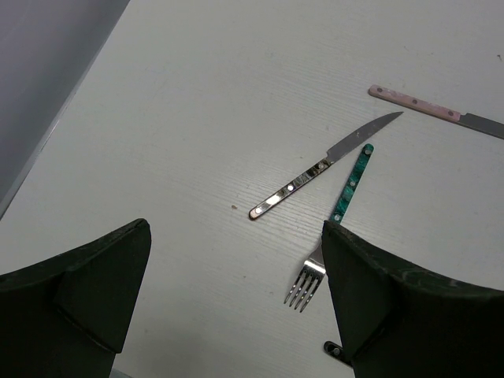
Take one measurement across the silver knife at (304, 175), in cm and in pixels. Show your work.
Real size ≈ 21.9 cm
Endpoints: (249, 216), (389, 113)
Size in the image = √((389 − 249)² + (216 − 113)²) = 174 px
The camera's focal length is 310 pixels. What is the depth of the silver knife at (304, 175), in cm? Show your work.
Depth = focal length × real size / size in the image = 310 × 21.9 / 174 = 39.0 cm
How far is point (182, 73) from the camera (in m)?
0.404
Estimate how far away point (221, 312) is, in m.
0.333
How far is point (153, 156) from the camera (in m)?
0.377
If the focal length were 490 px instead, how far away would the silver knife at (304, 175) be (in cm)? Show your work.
Depth = focal length × real size / size in the image = 490 × 21.9 / 174 = 61.7 cm
